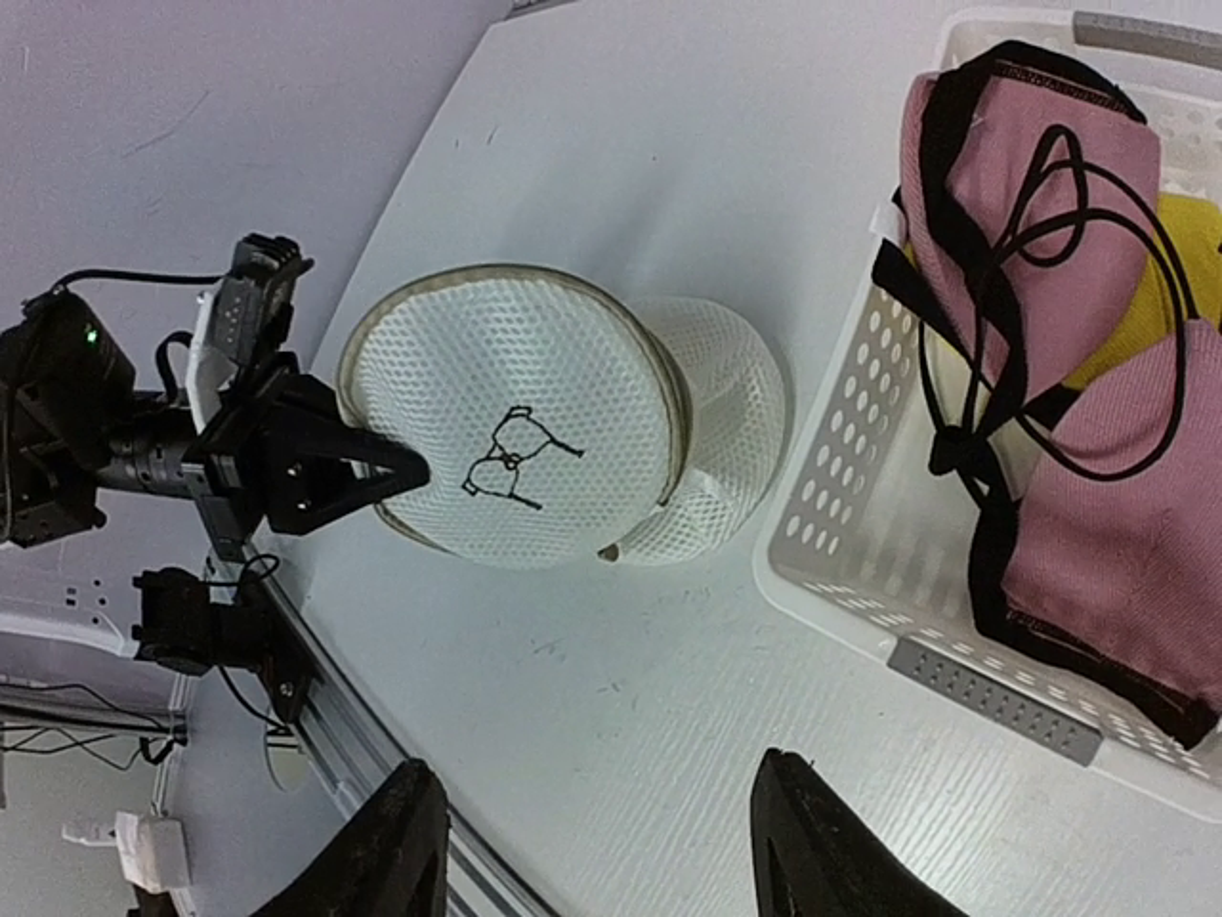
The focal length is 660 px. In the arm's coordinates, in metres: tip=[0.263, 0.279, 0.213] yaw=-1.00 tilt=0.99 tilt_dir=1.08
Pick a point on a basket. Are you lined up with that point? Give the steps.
Basket: at (867, 535)
Spot straight below the gripper: (897, 710)
Offset right in the image ≈ -0.006 m
Offset up in the image ≈ 0.083 m
Image right, in the arm's axes = (cos(yaw), sin(yaw)) = (cos(-1.00), sin(-1.00)) = (0.540, -0.841)
Image up, in the arm's axes = (-sin(yaw), cos(yaw)) = (0.841, 0.540)
Move = offset right · image right + offset up · image up = -0.006 · (0.540, -0.841) + 0.083 · (0.841, 0.540) = (0.067, 0.050) m
Target = tip + move = (0.263, 0.279) + (0.067, 0.050) = (0.330, 0.329) m
Distance to move = √(0.067² + 0.050²) = 0.084 m
Lined up (within 0.02 m)? 0.084 ≥ 0.02, so no
